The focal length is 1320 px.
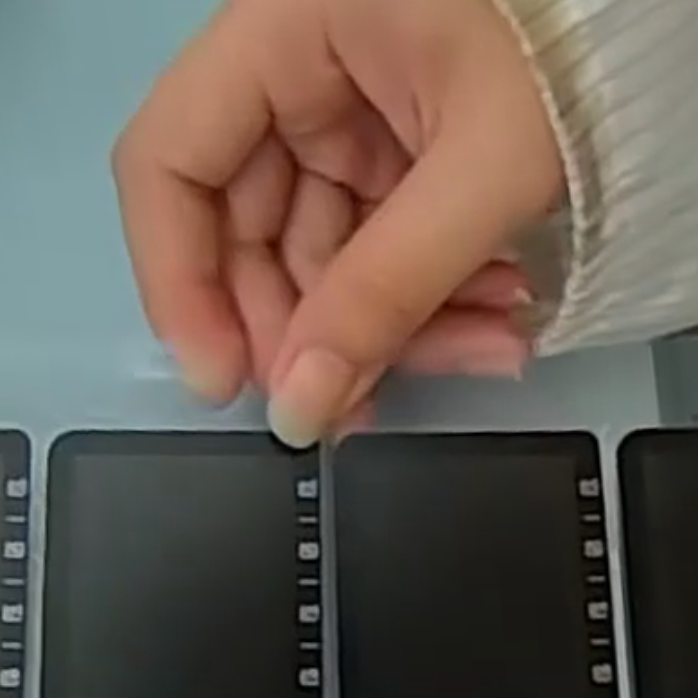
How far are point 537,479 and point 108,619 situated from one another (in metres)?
0.083

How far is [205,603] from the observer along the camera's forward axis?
23.3 cm

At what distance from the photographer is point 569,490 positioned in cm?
24.6

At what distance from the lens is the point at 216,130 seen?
0.754 ft

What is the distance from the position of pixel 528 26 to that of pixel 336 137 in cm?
4.7

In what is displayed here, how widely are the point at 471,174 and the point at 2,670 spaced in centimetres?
11.8

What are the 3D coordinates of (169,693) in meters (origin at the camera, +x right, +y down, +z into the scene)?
(-0.032, 0.061, 0.227)

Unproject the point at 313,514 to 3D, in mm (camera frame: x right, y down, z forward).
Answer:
(-7, 30, 240)

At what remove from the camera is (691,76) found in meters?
0.233

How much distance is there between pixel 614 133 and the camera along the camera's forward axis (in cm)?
22.7

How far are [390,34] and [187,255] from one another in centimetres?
5.1

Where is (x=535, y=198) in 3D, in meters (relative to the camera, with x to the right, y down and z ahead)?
(0.031, -0.025, 0.229)

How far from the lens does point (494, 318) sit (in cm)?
25.6

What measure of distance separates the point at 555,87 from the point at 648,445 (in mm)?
70

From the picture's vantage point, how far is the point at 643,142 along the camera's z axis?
0.759ft

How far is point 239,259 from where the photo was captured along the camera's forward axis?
0.248m

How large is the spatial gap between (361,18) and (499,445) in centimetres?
8.0

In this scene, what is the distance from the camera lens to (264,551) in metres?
0.237
